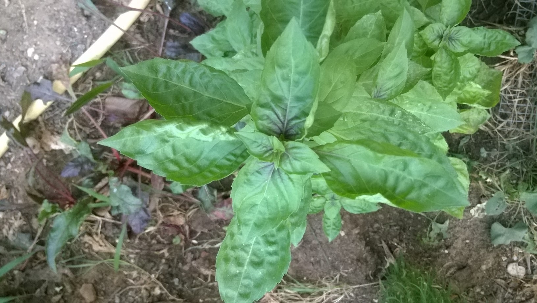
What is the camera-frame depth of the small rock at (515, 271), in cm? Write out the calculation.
Edge pixels: (506, 270), (525, 270)
Actual size across the line of sight ≈ 2.5 cm
Apparent size = 525 − 506 = 19 px
Focal length ≈ 440 px
Distance from the camera = focal length × actual size ÷ apparent size = 440 × 2.5 ÷ 19 = 57.9 cm
